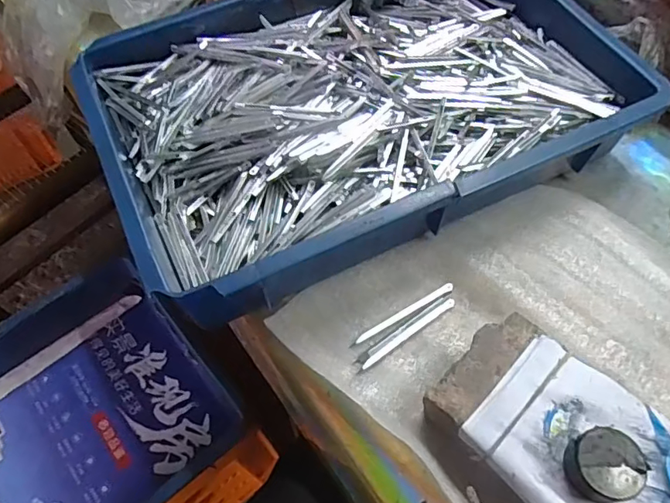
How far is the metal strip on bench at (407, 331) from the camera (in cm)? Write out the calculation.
Edges: (360, 368), (454, 299)
Physical size ≈ 8.7 cm
Size in pixels = √((454 − 360)² + (368 − 299)²) = 117 px
Focal length ≈ 530 px
Distance from the camera = focal length × physical size ÷ size in pixels = 530 × 8.7 ÷ 117 = 39.4 cm
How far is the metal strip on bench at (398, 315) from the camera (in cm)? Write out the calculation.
Edges: (353, 342), (452, 285)
Physical size ≈ 8.9 cm
Size in pixels = √((452 − 353)² + (342 − 285)²) = 114 px
Distance from the camera = focal length × physical size ÷ size in pixels = 530 × 8.9 ÷ 114 = 41.4 cm
